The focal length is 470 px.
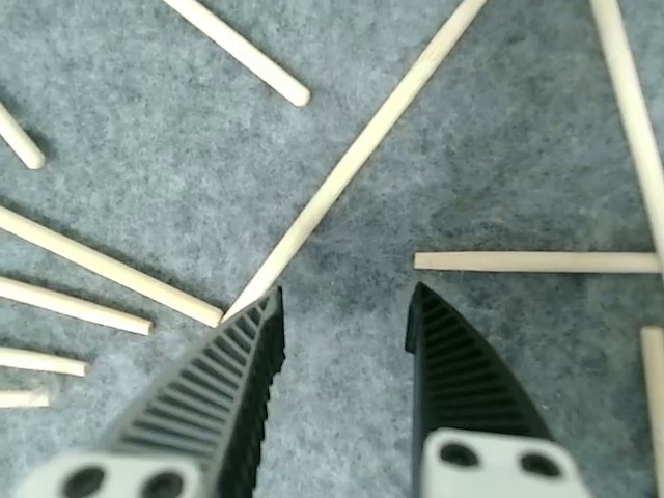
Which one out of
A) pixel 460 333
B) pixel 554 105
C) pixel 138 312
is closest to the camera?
pixel 460 333

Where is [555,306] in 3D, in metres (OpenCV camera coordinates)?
(0.064, 0.016, 0.133)

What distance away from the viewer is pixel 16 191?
0.480 ft

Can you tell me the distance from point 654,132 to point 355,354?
0.337 feet

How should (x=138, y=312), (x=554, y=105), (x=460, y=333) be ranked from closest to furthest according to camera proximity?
(x=460, y=333), (x=554, y=105), (x=138, y=312)

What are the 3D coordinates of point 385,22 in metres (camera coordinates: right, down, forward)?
(0.015, -0.063, 0.129)

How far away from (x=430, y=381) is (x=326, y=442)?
67 mm

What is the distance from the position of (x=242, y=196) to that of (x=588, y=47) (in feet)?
0.339

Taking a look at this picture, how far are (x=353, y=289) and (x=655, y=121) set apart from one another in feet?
0.308

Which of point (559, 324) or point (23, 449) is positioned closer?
point (559, 324)

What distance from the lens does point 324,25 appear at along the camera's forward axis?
0.131 m

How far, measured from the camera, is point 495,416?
0.271 feet

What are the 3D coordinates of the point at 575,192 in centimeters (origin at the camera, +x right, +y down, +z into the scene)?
(6.8, -1.6, 13.0)

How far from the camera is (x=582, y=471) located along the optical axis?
0.138 metres

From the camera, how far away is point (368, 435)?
0.474 ft

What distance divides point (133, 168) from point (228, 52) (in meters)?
0.045

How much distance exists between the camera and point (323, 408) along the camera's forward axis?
145 mm

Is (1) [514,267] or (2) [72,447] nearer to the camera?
(1) [514,267]

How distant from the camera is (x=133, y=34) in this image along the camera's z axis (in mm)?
137

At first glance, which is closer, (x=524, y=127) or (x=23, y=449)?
(x=524, y=127)

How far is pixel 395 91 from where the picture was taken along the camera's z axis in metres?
0.129

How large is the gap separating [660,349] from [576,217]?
0.043 meters

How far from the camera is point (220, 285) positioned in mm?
144
